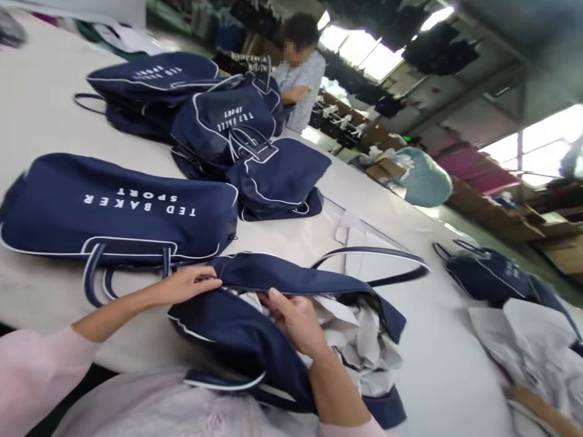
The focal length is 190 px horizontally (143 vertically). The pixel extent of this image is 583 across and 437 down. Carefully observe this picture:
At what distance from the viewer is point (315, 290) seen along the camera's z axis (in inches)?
12.79

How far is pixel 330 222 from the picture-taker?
3.350 feet

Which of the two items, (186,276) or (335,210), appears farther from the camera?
(335,210)

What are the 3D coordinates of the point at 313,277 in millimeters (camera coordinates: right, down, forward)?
(37, 136, 347)

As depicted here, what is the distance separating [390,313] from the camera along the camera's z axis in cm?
43.7

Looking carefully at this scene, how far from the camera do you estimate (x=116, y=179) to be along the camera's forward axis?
378mm

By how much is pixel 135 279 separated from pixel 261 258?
0.357 m

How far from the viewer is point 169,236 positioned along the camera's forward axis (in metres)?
0.456

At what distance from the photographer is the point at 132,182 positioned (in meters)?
0.397

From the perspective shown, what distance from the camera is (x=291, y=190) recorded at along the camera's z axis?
2.205 feet

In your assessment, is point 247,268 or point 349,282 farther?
point 349,282

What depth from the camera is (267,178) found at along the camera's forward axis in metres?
0.652

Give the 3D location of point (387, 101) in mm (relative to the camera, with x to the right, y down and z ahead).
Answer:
(954, -1587, 2135)

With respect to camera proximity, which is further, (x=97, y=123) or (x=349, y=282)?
(x=97, y=123)

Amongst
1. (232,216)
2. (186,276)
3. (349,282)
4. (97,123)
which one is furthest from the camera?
(97,123)

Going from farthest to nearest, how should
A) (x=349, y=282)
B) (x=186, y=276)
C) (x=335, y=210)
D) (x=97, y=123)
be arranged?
(x=335, y=210) → (x=97, y=123) → (x=349, y=282) → (x=186, y=276)

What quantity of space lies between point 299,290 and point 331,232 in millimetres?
681

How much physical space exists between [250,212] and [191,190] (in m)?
0.257

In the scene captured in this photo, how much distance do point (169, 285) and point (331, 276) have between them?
28.2 centimetres

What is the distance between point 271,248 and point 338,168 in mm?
1035

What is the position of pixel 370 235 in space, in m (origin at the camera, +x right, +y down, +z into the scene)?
(0.421, 0.124, 1.148)

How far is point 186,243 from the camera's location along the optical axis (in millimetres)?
478

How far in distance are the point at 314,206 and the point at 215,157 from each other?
1.739 feet
